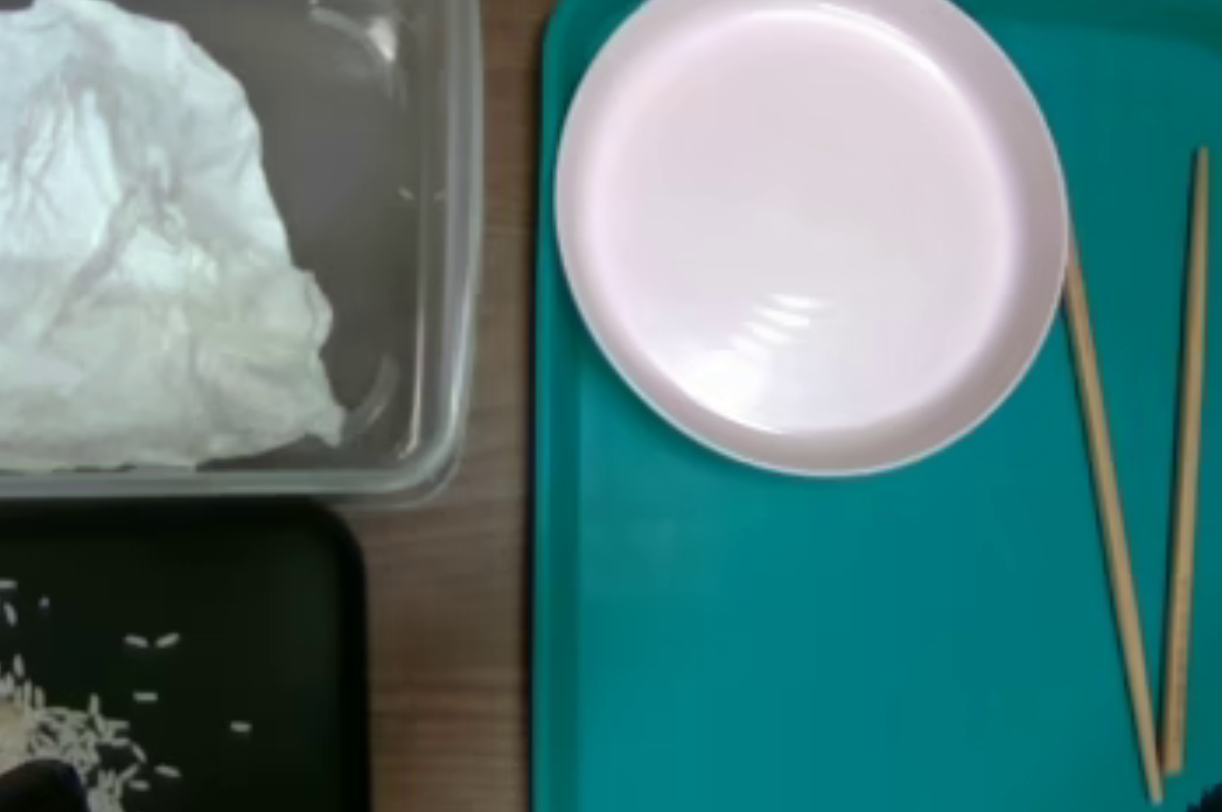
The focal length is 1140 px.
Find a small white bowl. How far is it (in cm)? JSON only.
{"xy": [807, 162], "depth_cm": 41.5}
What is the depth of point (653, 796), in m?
0.39
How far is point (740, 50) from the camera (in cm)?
41.1
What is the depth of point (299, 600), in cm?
37.3
